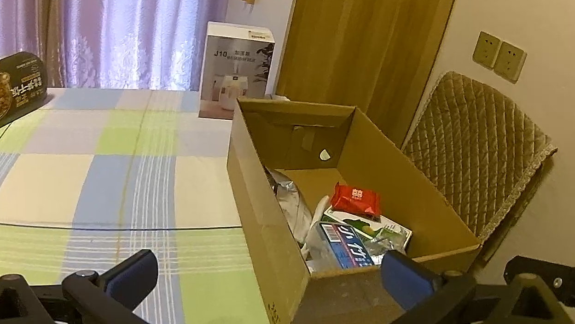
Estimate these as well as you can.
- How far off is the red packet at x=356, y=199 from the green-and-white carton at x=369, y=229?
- 43 mm
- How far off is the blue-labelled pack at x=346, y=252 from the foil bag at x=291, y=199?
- 113 mm
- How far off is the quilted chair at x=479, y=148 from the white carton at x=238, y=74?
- 610 mm
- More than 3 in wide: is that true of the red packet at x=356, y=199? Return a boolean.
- false
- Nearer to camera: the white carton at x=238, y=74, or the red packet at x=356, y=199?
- the red packet
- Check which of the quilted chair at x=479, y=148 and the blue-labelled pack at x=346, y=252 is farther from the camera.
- the quilted chair
